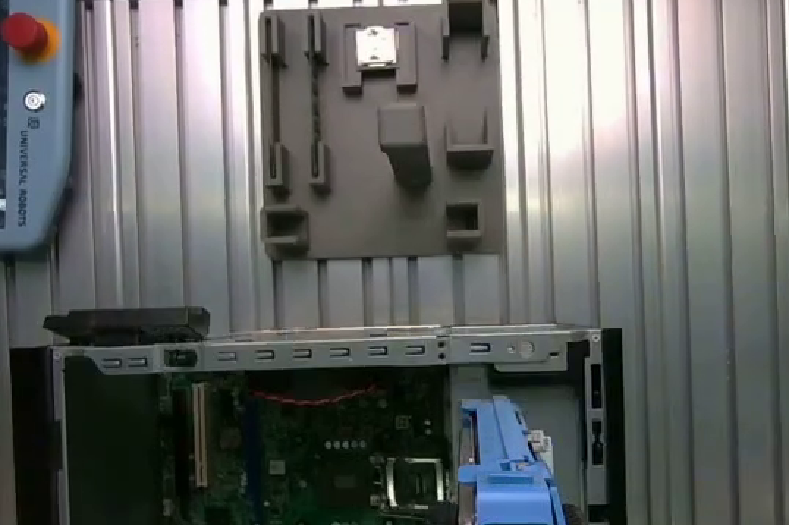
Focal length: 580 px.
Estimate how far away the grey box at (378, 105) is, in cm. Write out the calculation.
Physical size ≈ 21.6 cm
Opposite edges: (375, 8), (384, 255)
Size in pixels = sqrt((384 - 375)^2 + (255 - 8)^2) = 247 px
Depth = focal length * physical size / size in pixels = 580 * 21.6 / 247 = 50.7 cm
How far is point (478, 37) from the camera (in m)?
0.51
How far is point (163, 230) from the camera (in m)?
0.51
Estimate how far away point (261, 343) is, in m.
0.34
